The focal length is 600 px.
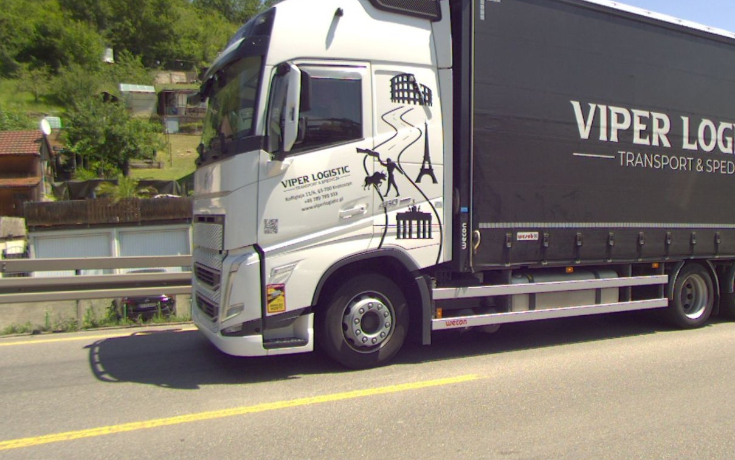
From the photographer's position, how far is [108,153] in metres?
41.2

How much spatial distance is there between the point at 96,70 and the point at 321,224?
56924 mm

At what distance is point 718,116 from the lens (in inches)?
315

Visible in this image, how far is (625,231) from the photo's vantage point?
7.21 m

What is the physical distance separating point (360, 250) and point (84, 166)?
36.4 meters

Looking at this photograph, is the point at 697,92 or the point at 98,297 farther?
the point at 98,297

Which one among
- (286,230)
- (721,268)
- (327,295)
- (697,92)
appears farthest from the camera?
(721,268)

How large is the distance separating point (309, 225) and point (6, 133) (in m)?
34.8

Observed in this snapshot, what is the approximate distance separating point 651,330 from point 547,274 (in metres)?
1.68

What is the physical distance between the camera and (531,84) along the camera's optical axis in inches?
265

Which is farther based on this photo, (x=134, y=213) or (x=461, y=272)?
(x=134, y=213)

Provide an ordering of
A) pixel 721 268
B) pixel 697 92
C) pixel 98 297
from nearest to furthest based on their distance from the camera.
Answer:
pixel 697 92 < pixel 721 268 < pixel 98 297

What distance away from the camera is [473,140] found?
6360 mm

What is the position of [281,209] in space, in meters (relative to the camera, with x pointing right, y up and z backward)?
(-0.97, 0.23, -6.97)

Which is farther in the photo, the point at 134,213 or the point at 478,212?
the point at 134,213

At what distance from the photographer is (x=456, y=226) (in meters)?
6.28

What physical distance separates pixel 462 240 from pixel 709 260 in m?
4.30

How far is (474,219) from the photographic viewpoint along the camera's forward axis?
6408mm

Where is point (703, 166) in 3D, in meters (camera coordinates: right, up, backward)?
(4.63, 0.84, -7.84)

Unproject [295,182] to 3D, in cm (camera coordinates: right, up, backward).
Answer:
(-75, 49, -650)

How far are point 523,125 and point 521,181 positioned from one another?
1.99ft

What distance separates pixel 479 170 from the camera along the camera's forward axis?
6.41 metres

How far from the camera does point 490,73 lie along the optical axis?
6.51 meters
